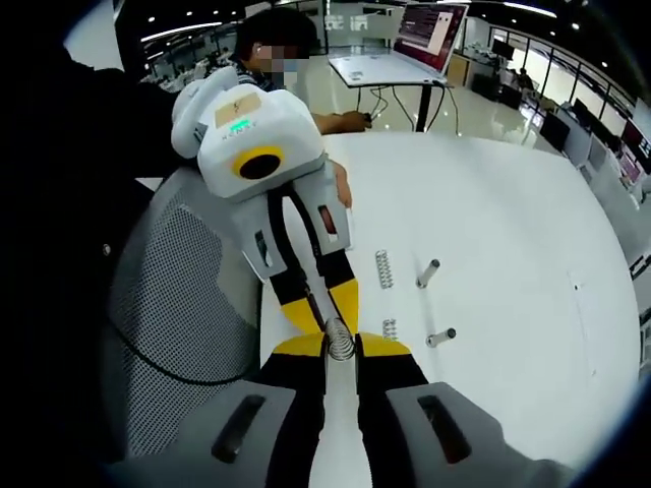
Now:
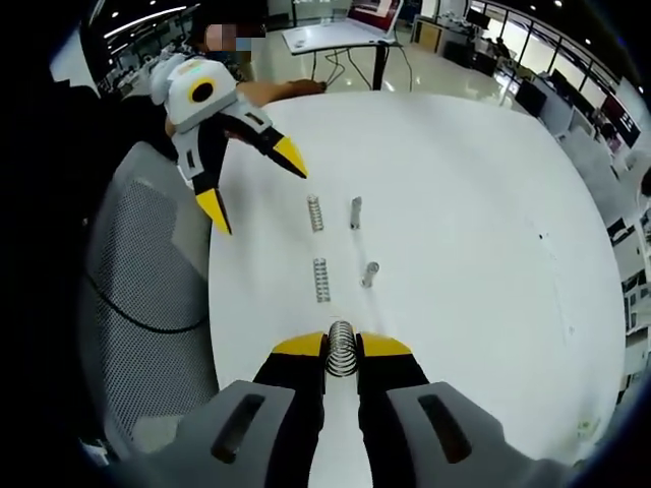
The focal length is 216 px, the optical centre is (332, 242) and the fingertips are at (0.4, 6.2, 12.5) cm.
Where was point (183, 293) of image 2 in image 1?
[225, 342]
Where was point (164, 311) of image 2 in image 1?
[202, 361]
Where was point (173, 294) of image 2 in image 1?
[213, 342]
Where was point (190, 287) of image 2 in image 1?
[234, 335]
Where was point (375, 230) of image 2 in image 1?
[441, 289]
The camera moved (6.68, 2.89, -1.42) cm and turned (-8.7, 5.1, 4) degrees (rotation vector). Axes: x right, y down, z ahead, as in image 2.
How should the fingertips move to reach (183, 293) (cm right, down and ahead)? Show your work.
Match in image 1: (225, 342)
Lens distortion: too large to triangulate
Depth by eye: about 24.3 cm
Right of the camera: about -20.8 cm
Down from the camera: about 7.0 cm
From the fingertips = (right, down, depth) - fingertips = (-20.8, 7.0, 24.3) - (0.4, 6.2, 12.5) = (-21.2, 0.8, 11.8) cm
Between the fingers? no
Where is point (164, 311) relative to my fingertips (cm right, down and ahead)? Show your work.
Match in image 1: (202, 361)
Lens distortion: too large to triangulate
Depth by eye: about 20.1 cm
Right of the camera: about -21.3 cm
Down from the camera: about 8.7 cm
From the fingertips = (right, down, depth) - fingertips = (-21.3, 8.7, 20.1) - (0.4, 6.2, 12.5) = (-21.7, 2.5, 7.6) cm
Between the fingers? no
